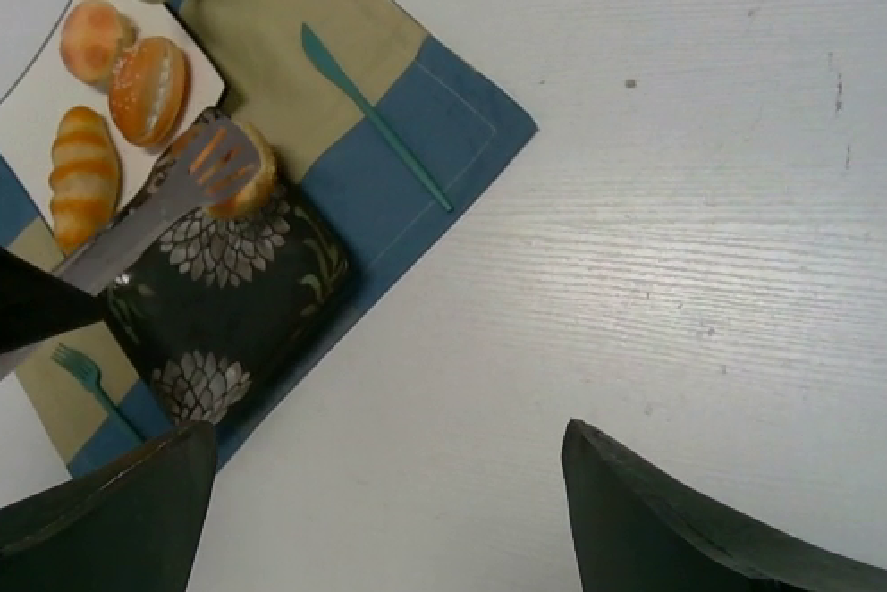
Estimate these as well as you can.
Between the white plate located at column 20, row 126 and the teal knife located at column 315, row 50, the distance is 31.6 centimetres.
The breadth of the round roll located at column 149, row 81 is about 5.3 centimetres.
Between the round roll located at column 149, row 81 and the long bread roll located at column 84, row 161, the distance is 9.0 centimetres.
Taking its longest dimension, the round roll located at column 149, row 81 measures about 8.2 centimetres.
